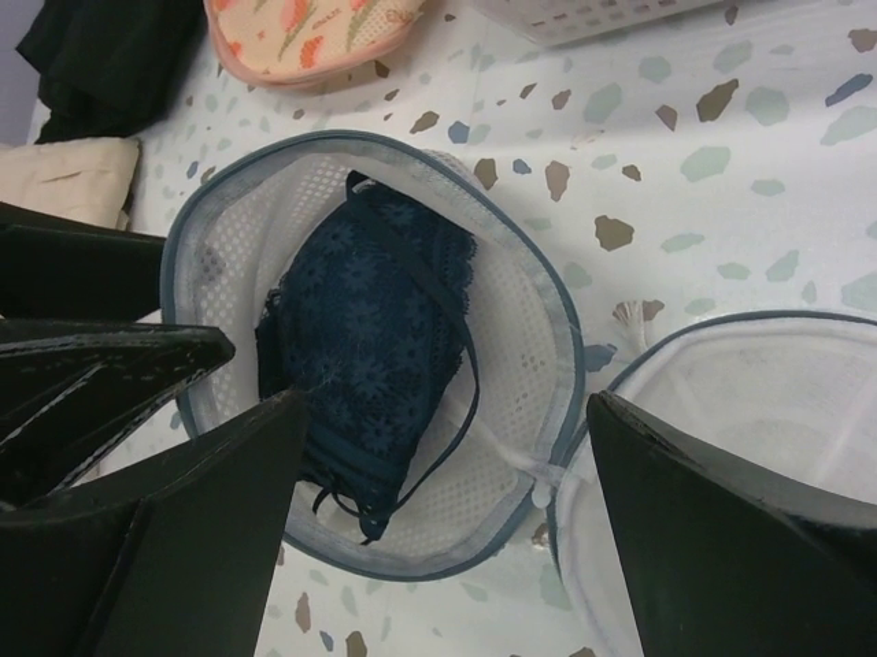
the lid at [774, 389] L/R of the fingertips: Right
the orange patterned bag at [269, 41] left/right of gripper: Left
left/right shift for the white basket at [546, 21]: Right 0.044 meters
forward TCP travel left to the lid at [774, 389]: 0.032 meters
